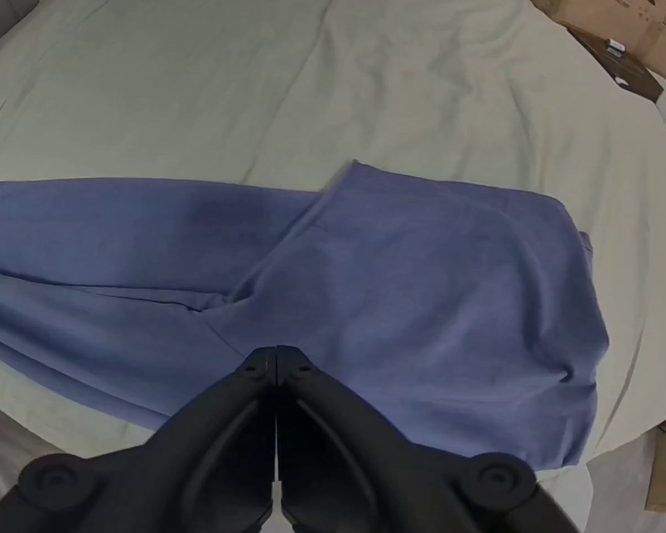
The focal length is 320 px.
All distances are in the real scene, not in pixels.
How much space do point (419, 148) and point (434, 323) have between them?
132 millimetres

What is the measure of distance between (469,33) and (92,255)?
1.511 ft

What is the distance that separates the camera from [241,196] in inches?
7.89

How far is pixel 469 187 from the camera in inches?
8.45

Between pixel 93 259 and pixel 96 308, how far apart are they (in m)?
0.04

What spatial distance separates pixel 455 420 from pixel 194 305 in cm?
16.3

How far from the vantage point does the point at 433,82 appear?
25.8 centimetres

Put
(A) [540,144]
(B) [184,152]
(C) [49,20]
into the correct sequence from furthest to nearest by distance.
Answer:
(C) [49,20] → (A) [540,144] → (B) [184,152]

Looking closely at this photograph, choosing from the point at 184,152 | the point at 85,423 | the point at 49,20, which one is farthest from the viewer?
the point at 49,20

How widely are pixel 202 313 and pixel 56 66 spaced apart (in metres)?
0.47

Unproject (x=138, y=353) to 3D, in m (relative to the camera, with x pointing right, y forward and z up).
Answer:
(-0.112, 0.159, -0.056)

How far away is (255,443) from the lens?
0.257ft

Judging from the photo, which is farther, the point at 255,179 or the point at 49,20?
the point at 49,20

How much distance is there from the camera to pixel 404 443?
0.07m

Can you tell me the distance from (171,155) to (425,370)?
0.23 m

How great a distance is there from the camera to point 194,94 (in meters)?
0.24

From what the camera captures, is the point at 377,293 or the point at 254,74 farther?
the point at 254,74

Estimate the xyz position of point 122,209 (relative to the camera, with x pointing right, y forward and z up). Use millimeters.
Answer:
(-153, 194, 39)

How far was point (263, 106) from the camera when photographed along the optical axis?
0.779 ft

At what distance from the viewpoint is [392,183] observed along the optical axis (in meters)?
0.21

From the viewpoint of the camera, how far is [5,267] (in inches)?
6.71

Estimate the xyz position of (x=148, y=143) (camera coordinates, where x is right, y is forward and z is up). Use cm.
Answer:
(-15.4, 22.2, 10.2)

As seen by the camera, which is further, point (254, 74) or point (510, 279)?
point (254, 74)
